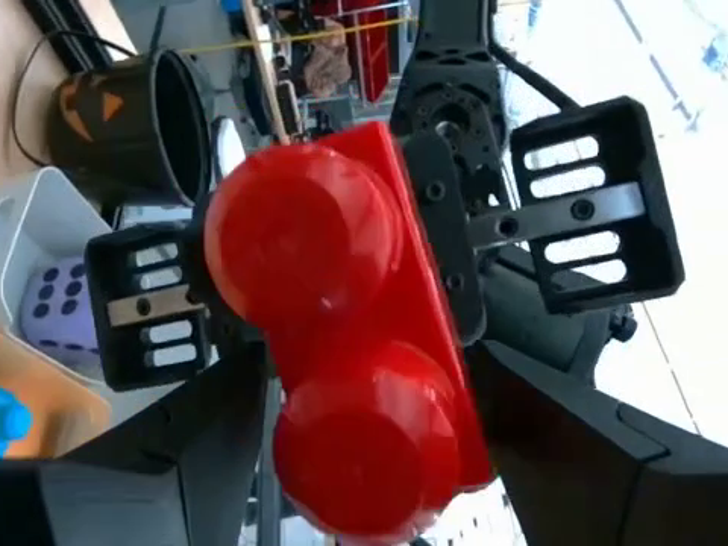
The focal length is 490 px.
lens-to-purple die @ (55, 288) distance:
425 mm
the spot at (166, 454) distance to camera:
57 mm
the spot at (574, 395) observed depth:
79 mm
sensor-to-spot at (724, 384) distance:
2862 mm
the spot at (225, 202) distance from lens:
76 mm
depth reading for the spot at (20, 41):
462 mm
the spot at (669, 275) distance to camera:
142 mm
